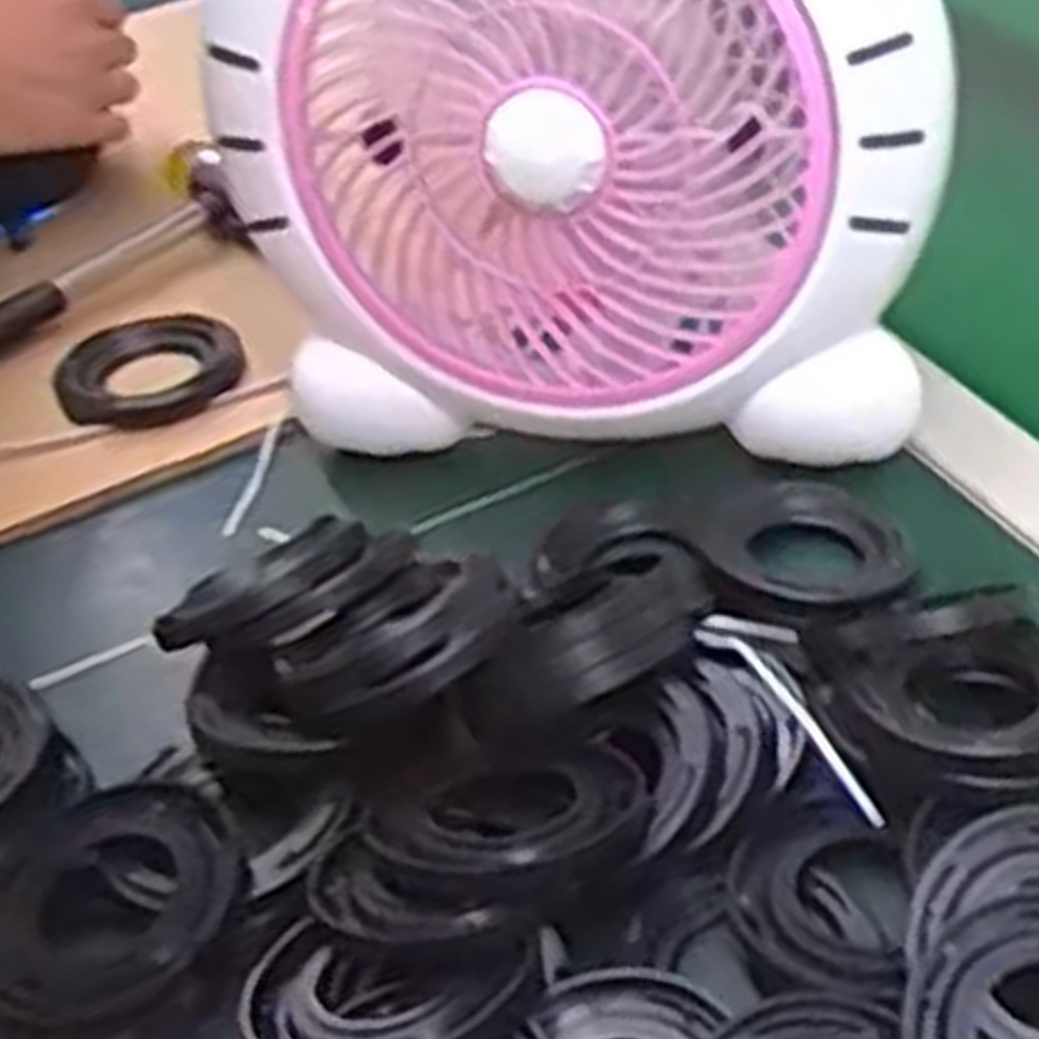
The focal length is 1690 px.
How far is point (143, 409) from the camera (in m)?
0.689
